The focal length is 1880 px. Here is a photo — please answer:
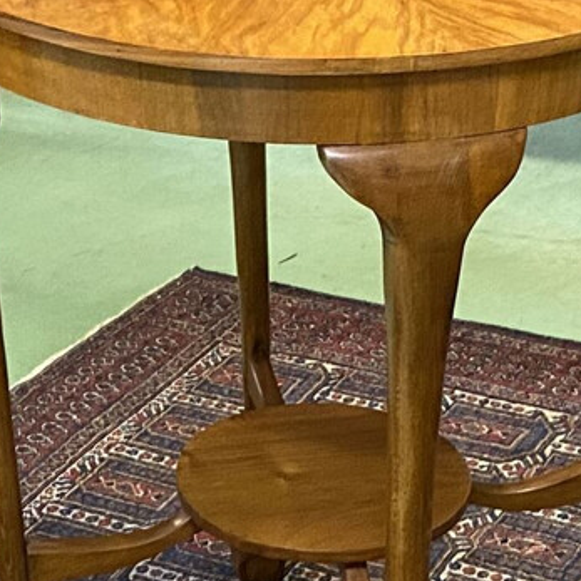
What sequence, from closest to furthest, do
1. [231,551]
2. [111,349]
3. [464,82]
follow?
[464,82] → [231,551] → [111,349]

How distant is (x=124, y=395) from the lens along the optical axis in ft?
9.28

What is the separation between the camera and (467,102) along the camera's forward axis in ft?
4.87

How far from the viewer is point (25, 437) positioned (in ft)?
8.90

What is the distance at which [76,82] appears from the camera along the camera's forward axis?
1541 mm

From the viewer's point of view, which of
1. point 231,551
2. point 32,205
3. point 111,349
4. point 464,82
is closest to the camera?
point 464,82

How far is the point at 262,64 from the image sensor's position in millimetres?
1454

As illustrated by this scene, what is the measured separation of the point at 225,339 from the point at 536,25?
5.06 feet

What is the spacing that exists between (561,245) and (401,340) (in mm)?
1838

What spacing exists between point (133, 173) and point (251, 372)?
1343 mm

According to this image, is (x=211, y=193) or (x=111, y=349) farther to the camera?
(x=211, y=193)

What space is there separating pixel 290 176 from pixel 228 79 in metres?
2.21

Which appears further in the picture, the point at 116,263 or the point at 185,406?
the point at 116,263

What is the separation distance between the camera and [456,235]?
1.53m

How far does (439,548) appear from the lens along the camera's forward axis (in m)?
2.45

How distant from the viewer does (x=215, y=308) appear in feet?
10.1

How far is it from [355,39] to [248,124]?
0.35 feet

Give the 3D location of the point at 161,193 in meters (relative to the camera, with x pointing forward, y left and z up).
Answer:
(3.59, 0.24, 0.18)

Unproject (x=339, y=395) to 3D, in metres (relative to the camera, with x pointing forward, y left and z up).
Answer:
(2.81, -0.07, -0.16)

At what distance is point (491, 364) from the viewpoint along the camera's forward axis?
2.91 m

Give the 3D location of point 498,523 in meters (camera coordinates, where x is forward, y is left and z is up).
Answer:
(2.50, -0.28, -0.31)

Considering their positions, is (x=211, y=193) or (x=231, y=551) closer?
(x=231, y=551)

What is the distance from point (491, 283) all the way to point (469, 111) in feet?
5.67
